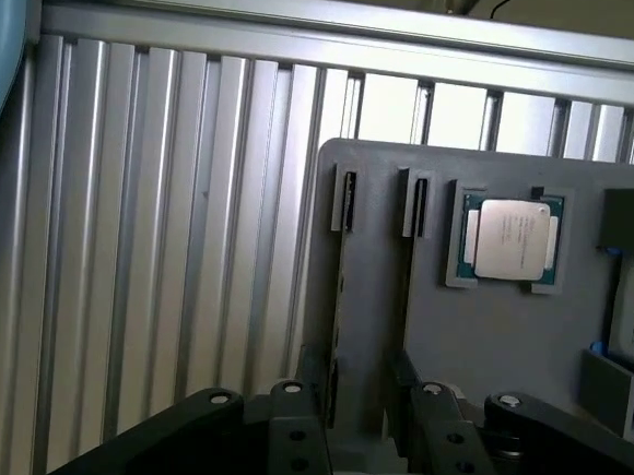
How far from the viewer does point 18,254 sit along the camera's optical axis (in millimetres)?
245

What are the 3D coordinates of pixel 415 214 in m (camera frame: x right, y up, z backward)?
(0.049, 0.011, -0.212)

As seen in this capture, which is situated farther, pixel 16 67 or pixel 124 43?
pixel 124 43

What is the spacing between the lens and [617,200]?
0.227 metres

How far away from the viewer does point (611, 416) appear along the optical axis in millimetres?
219

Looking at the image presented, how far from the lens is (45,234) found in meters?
0.243

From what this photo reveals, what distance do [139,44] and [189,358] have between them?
180mm

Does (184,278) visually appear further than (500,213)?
Yes

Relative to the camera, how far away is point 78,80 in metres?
0.237

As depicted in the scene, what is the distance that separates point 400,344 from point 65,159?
21.6 cm

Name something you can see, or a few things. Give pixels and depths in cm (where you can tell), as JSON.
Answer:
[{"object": "processor chip", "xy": [511, 238], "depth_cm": 22.6}, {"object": "ram", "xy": [339, 294]}, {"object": "grey parts holder", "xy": [492, 337], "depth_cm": 24.4}]

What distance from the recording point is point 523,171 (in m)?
0.237

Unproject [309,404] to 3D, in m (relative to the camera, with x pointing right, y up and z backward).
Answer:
(-0.002, -0.039, -0.100)

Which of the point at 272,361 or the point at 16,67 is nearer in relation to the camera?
the point at 16,67

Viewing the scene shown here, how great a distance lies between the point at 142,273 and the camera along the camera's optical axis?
245 mm

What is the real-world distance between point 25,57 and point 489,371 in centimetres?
31.4

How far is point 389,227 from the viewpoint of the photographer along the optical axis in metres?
0.238

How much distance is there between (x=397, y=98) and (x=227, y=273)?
13.8cm
